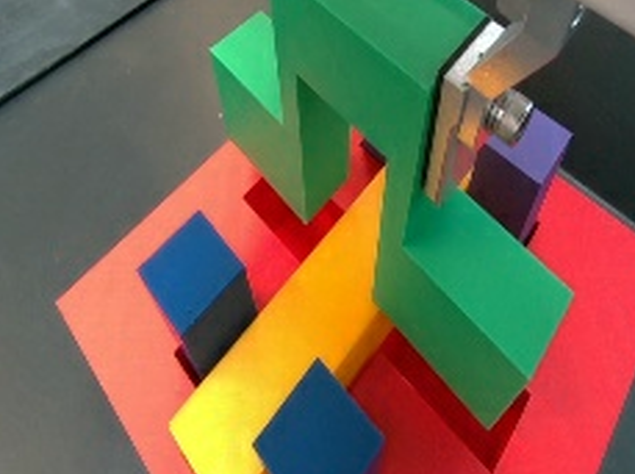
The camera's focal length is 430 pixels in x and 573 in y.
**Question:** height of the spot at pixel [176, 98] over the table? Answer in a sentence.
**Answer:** The spot at pixel [176, 98] is 0.0 centimetres above the table.

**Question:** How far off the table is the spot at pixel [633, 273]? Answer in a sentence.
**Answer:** Measured up from the table, the spot at pixel [633, 273] is at 5.4 centimetres.

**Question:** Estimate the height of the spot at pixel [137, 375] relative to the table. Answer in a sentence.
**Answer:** Measured up from the table, the spot at pixel [137, 375] is at 5.4 centimetres.

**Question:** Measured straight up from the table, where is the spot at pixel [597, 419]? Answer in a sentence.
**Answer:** Relative to the table, the height of the spot at pixel [597, 419] is 5.4 centimetres.

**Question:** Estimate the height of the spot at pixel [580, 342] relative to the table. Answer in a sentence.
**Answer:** The spot at pixel [580, 342] is 5.4 centimetres above the table.

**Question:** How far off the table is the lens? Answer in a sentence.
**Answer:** The camera is 25.1 centimetres above the table.

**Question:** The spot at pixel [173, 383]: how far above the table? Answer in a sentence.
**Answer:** Measured up from the table, the spot at pixel [173, 383] is at 5.4 centimetres.

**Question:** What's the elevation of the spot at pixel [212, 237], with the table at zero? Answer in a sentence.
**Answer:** Measured up from the table, the spot at pixel [212, 237] is at 10.8 centimetres.

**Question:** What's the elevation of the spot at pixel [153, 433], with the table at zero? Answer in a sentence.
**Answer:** The spot at pixel [153, 433] is 5.4 centimetres above the table.

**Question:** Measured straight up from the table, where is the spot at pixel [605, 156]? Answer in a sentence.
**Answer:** Measured up from the table, the spot at pixel [605, 156] is at 2.4 centimetres.

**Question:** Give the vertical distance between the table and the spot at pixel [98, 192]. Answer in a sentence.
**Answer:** The spot at pixel [98, 192] is 0.0 centimetres above the table.

